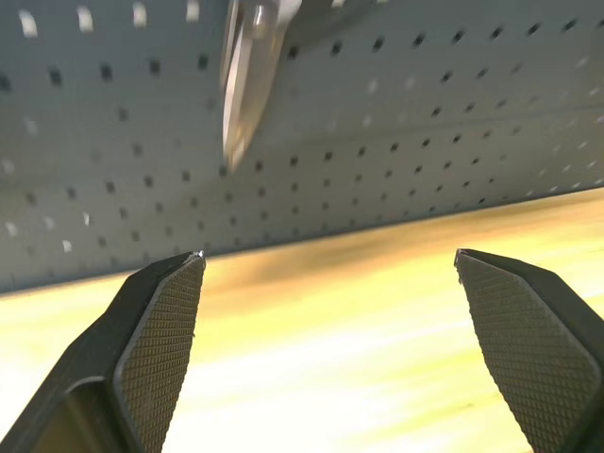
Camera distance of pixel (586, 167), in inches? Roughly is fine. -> 12
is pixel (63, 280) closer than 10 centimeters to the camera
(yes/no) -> No.
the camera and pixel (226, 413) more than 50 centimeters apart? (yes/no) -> No.
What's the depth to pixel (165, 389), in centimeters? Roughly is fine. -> 7
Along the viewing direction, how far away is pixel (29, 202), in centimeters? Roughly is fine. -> 24
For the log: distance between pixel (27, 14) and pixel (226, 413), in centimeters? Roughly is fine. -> 23
